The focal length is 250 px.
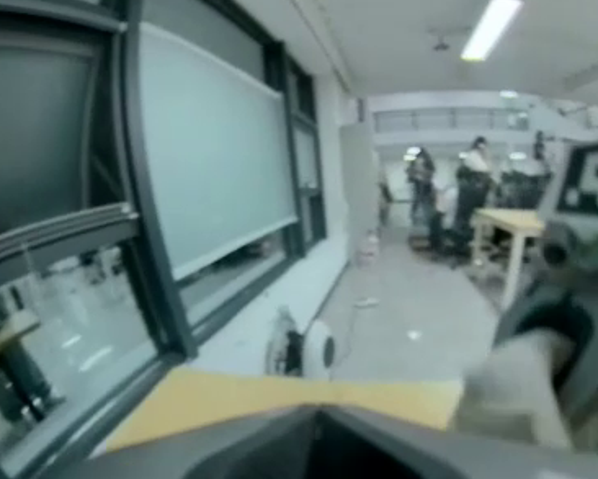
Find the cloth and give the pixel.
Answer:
(520, 376)

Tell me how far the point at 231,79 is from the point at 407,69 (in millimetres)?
2960

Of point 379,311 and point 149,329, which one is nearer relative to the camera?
point 149,329

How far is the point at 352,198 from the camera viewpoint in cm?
305.8

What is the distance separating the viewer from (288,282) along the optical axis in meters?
1.939

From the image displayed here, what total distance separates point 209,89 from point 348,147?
1.987 m

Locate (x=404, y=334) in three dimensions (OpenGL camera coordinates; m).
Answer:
(0.761, -0.672, -1.587)

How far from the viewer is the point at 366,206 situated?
9.888ft

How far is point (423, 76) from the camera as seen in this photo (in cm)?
332.7

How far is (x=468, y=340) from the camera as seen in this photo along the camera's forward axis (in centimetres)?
139.1

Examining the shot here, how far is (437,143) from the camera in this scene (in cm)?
504.9

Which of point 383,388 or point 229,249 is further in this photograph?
point 229,249

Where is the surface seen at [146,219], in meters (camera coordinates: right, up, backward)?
(-0.594, 0.091, -0.900)

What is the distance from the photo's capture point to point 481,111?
14.707ft

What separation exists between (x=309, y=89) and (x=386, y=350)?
3.111m

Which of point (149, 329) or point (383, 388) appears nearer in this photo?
point (383, 388)

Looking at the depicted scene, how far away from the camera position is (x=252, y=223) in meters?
1.745

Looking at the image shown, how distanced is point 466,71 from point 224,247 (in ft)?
14.061
